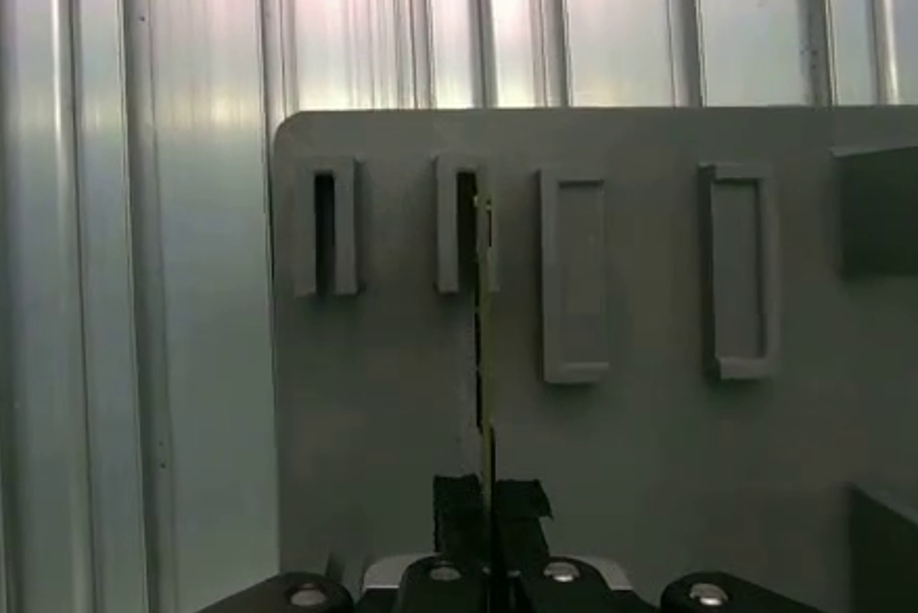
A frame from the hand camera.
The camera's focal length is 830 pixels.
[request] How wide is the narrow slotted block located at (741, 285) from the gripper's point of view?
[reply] 1.9 centimeters
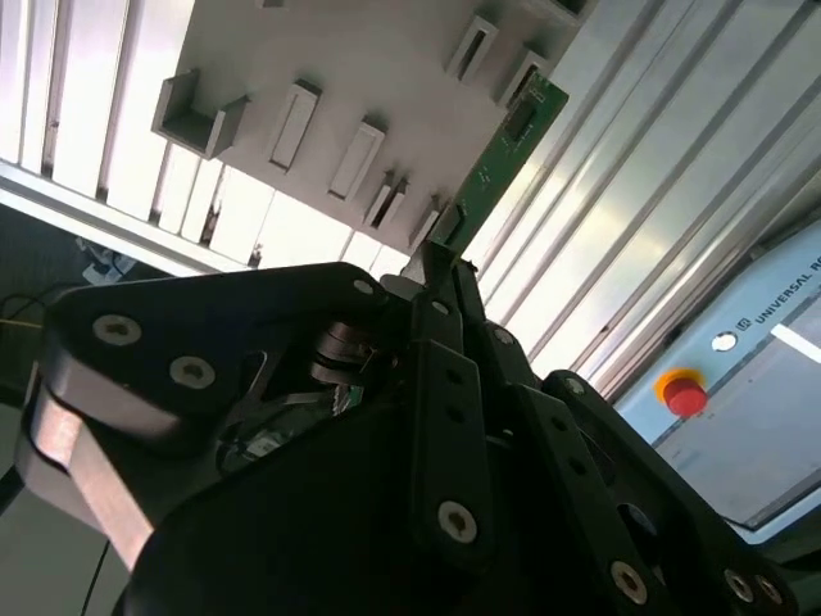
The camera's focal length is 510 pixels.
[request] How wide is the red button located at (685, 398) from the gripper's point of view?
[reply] 2.7 centimeters
